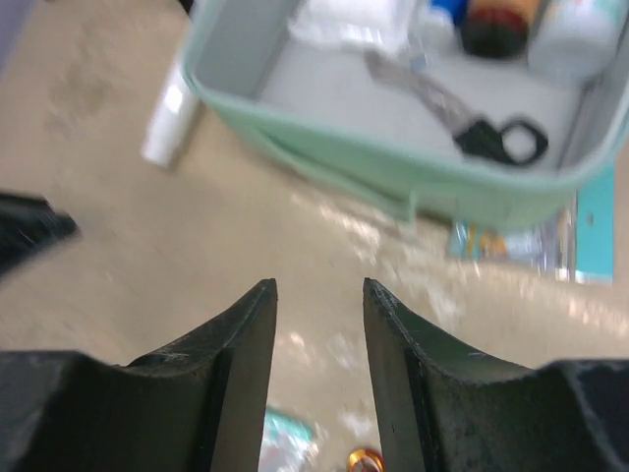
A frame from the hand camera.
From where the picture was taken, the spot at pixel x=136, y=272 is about 0.349 m away.
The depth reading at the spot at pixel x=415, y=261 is 0.274 m.
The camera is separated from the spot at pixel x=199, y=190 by 0.343 m.
